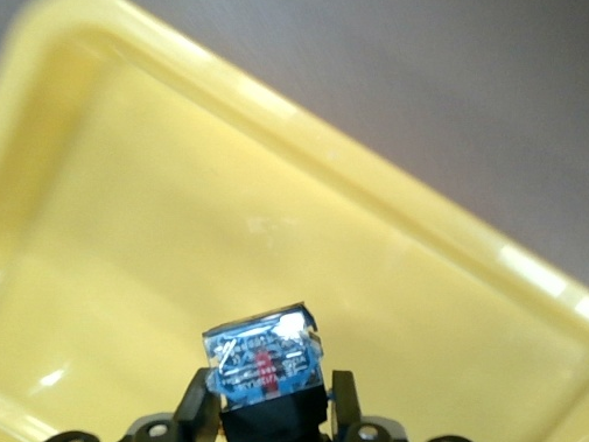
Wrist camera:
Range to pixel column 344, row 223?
~21.4 centimetres
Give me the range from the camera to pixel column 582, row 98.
~19.3 centimetres
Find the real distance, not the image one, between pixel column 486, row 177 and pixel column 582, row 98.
~5.2 centimetres
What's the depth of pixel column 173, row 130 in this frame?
~21.5 centimetres
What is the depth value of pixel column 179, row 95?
~21.1 centimetres
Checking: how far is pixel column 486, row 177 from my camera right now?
~20.3 centimetres
